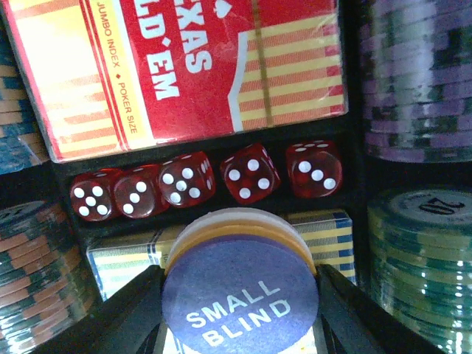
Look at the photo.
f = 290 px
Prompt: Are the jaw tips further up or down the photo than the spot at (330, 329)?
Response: Up.

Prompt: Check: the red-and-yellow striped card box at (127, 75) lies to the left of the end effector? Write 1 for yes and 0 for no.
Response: 1

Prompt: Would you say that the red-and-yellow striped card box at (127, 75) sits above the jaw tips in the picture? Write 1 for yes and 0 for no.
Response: 1.

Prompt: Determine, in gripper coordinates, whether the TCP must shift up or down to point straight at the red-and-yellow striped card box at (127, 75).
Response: Up.

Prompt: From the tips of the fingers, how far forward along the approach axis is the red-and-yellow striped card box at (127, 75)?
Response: 0.014m.

